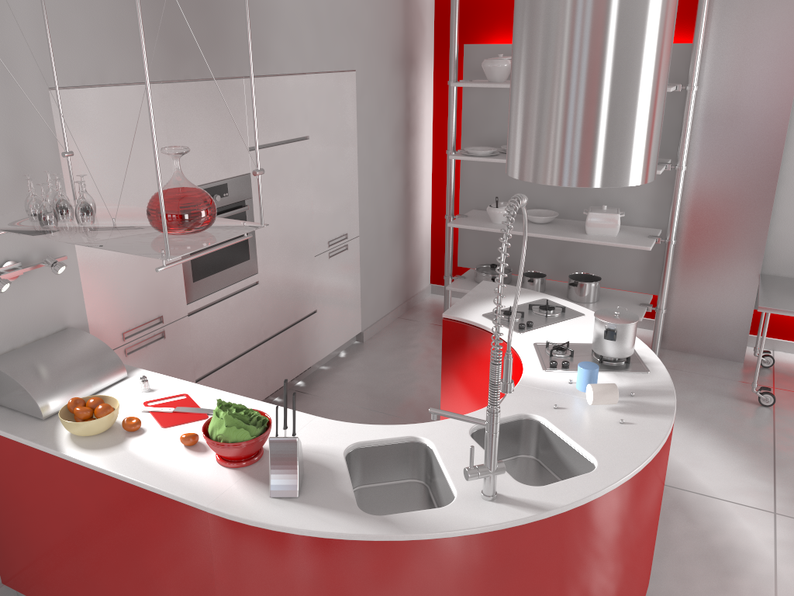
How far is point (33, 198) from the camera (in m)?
2.297
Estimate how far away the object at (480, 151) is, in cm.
509.2
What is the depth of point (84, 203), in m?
2.252
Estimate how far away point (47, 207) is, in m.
2.214
